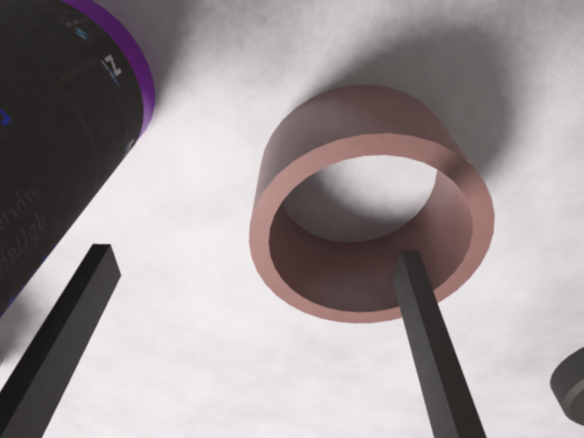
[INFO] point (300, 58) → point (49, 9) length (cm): 8.6
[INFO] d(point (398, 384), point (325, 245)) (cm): 14.9
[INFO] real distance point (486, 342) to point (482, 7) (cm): 20.3
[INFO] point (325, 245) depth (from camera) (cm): 20.6
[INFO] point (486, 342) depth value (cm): 25.9
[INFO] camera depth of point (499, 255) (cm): 21.5
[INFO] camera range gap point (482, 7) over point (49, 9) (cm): 2.1
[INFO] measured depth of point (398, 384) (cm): 29.0
